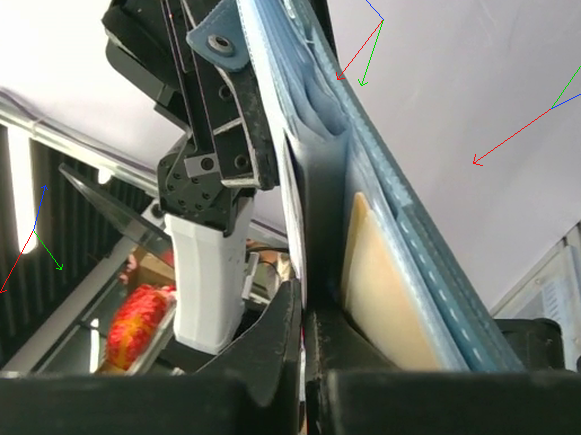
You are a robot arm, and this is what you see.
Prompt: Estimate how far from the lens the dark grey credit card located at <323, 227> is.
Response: Approximately 10.4 centimeters

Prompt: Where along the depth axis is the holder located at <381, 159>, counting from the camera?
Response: Approximately 7.7 centimeters

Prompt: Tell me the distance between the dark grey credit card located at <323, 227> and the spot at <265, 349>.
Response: Approximately 2.9 centimeters

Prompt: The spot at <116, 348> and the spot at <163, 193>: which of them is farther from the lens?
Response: The spot at <116, 348>

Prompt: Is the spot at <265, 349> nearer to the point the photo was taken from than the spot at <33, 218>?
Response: Yes

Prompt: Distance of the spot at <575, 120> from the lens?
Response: Approximately 57.0 centimeters

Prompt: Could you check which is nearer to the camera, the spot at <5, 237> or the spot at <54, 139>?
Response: The spot at <54, 139>

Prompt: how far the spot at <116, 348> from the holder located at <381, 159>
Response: Approximately 412.0 centimeters

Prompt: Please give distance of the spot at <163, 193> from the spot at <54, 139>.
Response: Approximately 57.0 centimeters

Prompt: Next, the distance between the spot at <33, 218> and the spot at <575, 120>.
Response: Approximately 354.3 centimeters

